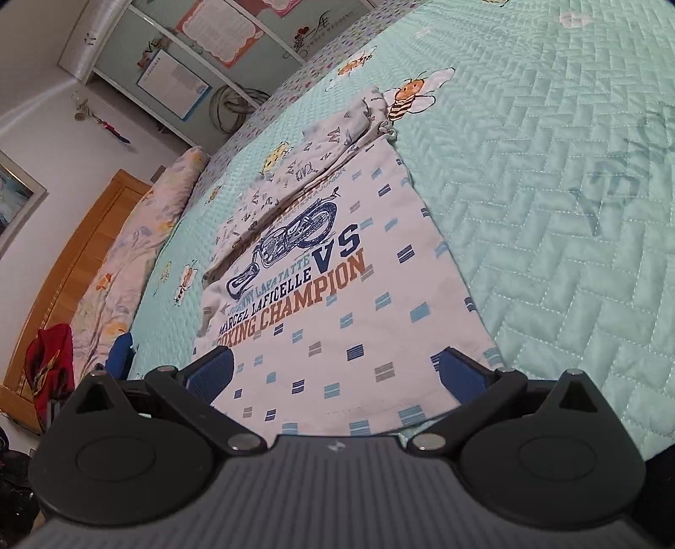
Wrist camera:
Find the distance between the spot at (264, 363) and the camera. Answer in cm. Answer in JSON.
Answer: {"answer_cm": 27.7}
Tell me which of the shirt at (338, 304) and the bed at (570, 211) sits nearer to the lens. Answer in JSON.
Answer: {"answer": "bed"}
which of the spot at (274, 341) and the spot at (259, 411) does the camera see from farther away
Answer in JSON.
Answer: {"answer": "spot at (274, 341)"}
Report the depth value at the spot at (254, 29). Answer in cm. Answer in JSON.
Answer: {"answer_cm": 181.9}
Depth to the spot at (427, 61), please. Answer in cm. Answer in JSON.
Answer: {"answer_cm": 38.5}
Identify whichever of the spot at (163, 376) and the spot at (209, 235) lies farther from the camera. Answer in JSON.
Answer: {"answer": "spot at (209, 235)"}
